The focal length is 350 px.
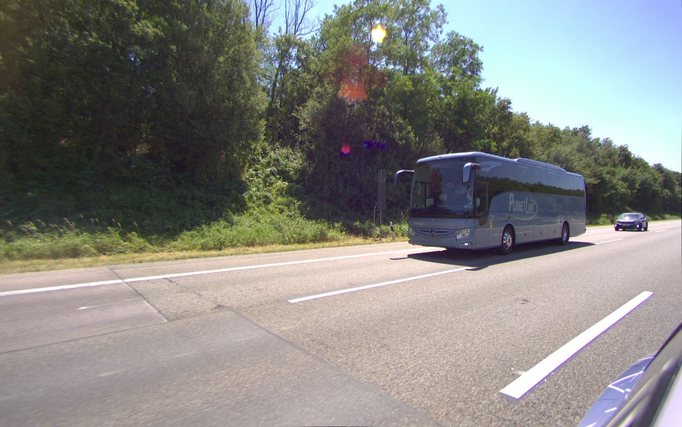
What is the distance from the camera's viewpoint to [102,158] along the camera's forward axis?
16.6m

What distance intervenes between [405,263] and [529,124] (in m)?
40.8

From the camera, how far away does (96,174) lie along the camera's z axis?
16.1 m

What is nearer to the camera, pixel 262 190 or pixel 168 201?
pixel 168 201

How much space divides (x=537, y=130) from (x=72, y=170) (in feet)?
153

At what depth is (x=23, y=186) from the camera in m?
13.9

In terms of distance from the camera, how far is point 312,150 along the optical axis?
27.5 meters

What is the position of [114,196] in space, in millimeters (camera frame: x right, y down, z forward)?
(-9095, -499, 14455)

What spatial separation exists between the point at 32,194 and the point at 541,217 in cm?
1895

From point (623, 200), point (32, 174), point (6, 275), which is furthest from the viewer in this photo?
point (623, 200)

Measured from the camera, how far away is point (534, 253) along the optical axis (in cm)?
1216

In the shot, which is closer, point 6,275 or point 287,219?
point 6,275

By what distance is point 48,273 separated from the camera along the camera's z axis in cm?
843

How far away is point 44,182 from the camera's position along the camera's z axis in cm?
1463

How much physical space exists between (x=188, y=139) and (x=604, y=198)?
6493 centimetres

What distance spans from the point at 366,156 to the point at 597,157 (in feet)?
181

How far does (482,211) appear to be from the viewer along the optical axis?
1127cm

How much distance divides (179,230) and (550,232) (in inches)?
612

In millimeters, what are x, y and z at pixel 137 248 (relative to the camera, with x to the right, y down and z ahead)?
(-7067, 1335, 12527)

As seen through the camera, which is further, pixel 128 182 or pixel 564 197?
pixel 128 182

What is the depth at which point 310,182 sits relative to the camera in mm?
23365

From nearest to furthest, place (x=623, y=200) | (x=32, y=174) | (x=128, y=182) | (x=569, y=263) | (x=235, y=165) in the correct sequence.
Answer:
(x=569, y=263) < (x=32, y=174) < (x=128, y=182) < (x=235, y=165) < (x=623, y=200)

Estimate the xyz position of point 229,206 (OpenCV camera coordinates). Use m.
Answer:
(-5.33, -0.13, 17.49)
